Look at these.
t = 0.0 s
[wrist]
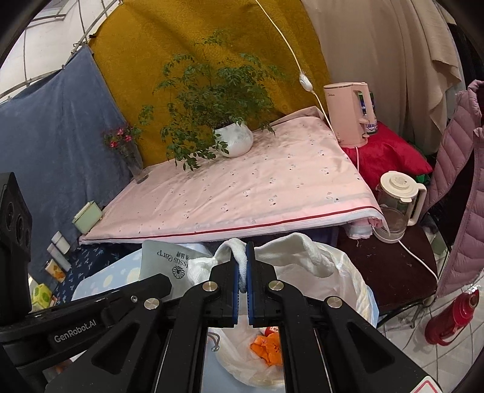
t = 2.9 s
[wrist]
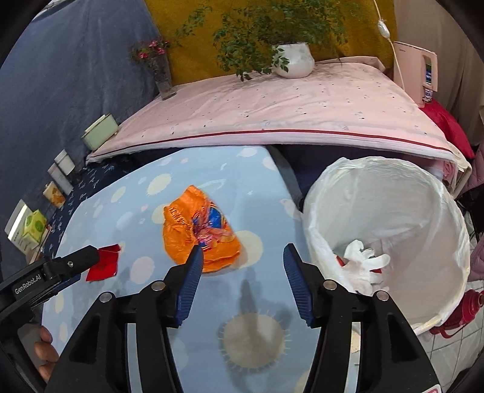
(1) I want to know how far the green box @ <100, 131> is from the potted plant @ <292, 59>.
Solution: 88.8 centimeters
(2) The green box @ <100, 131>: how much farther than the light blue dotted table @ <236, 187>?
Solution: 37.1 centimeters
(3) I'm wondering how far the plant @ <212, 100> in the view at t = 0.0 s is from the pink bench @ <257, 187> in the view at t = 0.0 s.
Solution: 37.7 centimeters
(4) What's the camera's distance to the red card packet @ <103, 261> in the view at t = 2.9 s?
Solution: 24.8 centimeters
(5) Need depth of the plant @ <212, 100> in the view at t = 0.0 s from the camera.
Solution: 59.9 centimeters
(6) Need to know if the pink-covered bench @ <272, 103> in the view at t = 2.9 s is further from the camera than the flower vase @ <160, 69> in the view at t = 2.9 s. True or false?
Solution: False
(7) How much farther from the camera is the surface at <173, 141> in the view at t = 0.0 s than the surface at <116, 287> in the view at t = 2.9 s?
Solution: 42.4 centimeters
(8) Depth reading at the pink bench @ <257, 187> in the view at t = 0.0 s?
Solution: 50.3 centimeters
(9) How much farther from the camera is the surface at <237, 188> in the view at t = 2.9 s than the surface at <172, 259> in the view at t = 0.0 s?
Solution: 13.4 centimeters
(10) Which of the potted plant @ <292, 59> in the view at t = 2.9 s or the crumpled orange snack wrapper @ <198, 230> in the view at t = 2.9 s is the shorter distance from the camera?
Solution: The crumpled orange snack wrapper
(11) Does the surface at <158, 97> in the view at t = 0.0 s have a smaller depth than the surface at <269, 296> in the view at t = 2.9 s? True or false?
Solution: False
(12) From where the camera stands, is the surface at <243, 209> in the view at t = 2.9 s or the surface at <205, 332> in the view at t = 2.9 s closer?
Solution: The surface at <205, 332> in the view at t = 2.9 s
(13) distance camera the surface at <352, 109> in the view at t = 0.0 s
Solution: 51.6 centimeters
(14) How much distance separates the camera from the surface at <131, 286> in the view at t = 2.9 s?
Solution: 21.7 centimeters
